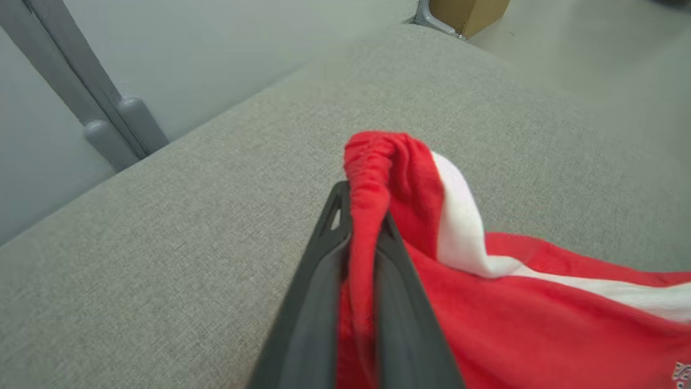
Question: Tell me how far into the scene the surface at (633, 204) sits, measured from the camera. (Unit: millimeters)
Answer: I'd say 259 millimeters.

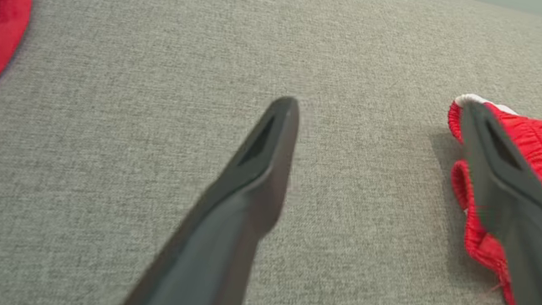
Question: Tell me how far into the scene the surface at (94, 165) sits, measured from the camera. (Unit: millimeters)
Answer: I'd say 190 millimeters.

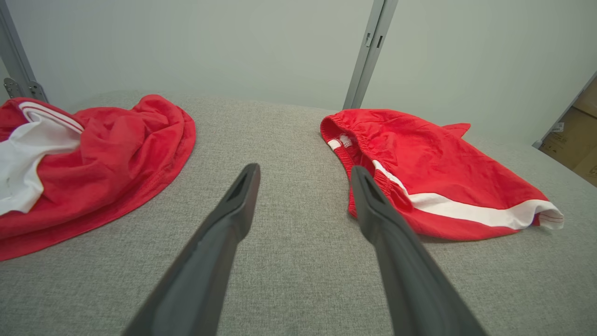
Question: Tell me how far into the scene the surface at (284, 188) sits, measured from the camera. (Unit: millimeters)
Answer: I'd say 249 millimeters.

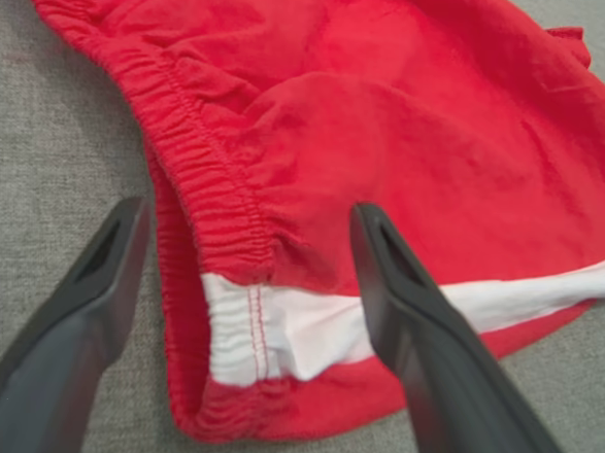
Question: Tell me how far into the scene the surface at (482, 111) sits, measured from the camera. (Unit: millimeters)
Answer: I'd say 227 millimeters.

